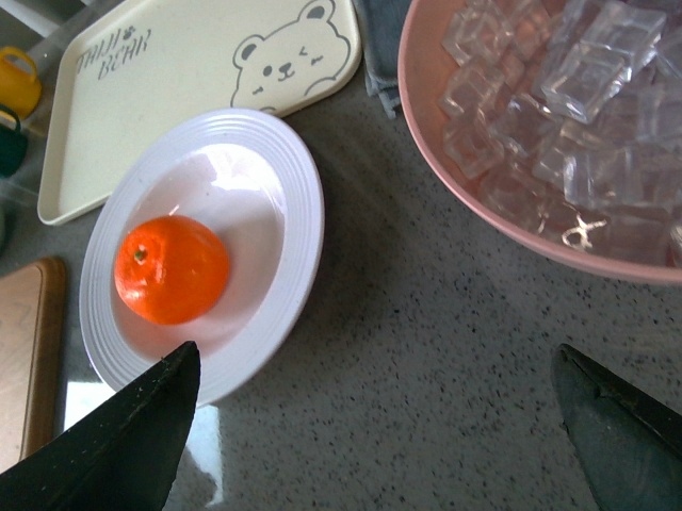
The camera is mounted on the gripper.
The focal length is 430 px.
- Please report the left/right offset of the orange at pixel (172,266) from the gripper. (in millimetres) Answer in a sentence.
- The lateral shift required before the jaws line up with the orange at pixel (172,266) is 111 mm to the left.
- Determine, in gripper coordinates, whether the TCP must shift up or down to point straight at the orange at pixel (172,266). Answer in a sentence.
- For pointing at the orange at pixel (172,266), the required vertical shift in the gripper frame is down.
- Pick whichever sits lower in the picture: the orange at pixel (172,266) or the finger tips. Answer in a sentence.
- The finger tips are lower in the picture.
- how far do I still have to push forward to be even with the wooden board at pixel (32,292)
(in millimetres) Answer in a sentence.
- Along the gripper's pointing direction, the wooden board at pixel (32,292) lies ahead of the fingertips by 250 mm.
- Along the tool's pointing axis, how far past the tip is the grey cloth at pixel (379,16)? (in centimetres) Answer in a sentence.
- The approach depth from the fingertips to the grey cloth at pixel (379,16) is about 27.5 cm.
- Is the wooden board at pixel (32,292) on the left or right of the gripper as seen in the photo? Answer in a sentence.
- With respect to the fingers, the wooden board at pixel (32,292) is located on the left.
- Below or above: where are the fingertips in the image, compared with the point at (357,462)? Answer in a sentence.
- In the image, the fingertips are above the point at (357,462).
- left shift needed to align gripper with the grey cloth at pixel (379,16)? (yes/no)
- no
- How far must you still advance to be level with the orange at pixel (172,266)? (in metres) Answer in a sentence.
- In the pointing direction, the distance still to close between the jaws and the orange at pixel (172,266) is 0.144 m.
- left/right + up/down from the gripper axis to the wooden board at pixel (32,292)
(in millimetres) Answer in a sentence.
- The alignment correction needed for the wooden board at pixel (32,292) in the tool frame is 299 mm to the left and 154 mm down.
